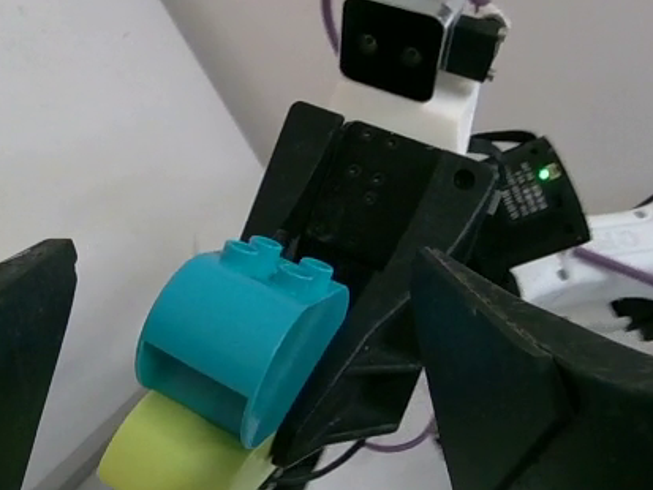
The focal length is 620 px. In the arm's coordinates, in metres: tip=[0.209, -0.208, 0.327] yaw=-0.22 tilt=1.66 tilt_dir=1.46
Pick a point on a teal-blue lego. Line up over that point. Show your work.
Teal-blue lego: pixel (241, 326)
Spot straight below the gripper: (228, 264)
Gap right in the picture ≈ 0.003 m
Gap up in the picture ≈ -0.017 m
Picture right, in the arm's axes = (cos(yaw), sin(yaw)) = (cos(-0.22), sin(-0.22)) = (0.976, -0.218)
Picture up, in the arm's axes = (-sin(yaw), cos(yaw)) = (0.218, 0.976)
Move = gap right × picture right + gap up × picture up = 0.003 × (0.976, -0.218) + (-0.017) × (0.218, 0.976) = (-0.001, -0.017) m
Target = tip + move = (0.209, -0.208) + (-0.001, -0.017) = (0.208, -0.225) m
Distance to move = √((-0.001)² + (-0.017)²) = 0.017 m
Lined up before the move (within 0.02 m)? 0.017 < 0.02, so yes
